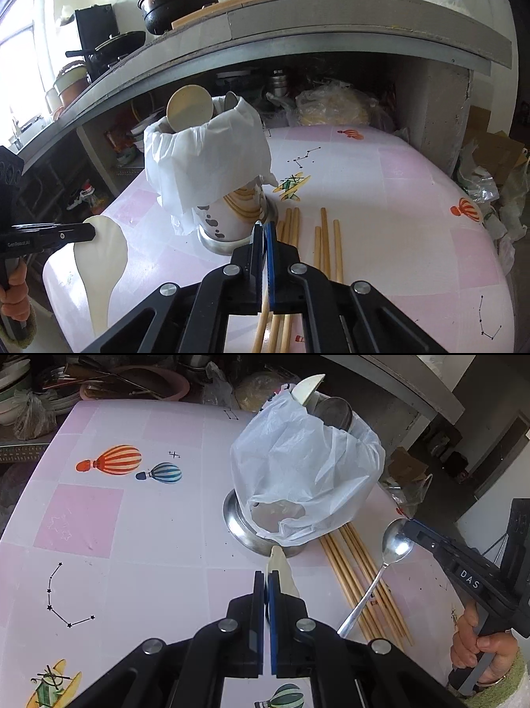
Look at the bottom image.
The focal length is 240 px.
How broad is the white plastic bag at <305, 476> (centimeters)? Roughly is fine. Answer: 12
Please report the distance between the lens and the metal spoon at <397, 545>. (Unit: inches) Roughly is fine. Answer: 10
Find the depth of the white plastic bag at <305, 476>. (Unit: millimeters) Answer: 182
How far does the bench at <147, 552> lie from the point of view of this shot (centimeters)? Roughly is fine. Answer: 23
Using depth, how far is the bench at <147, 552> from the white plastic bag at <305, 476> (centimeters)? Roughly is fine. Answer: 17
